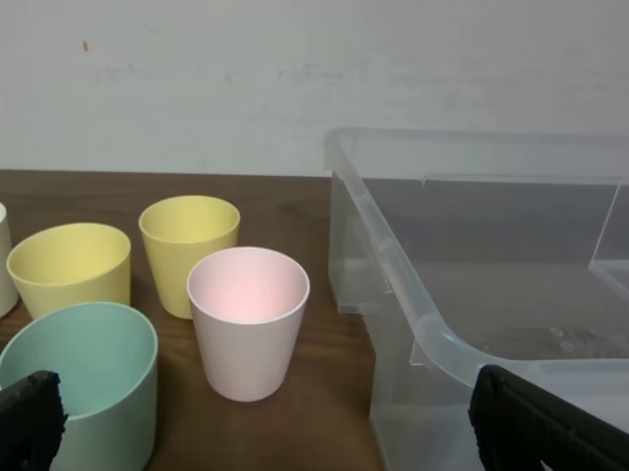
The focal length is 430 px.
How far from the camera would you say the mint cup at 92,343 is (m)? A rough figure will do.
0.25
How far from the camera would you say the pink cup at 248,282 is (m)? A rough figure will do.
0.30
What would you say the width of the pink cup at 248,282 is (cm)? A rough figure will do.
6
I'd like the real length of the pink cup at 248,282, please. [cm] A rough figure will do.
10
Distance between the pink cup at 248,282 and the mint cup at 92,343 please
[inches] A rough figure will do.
4
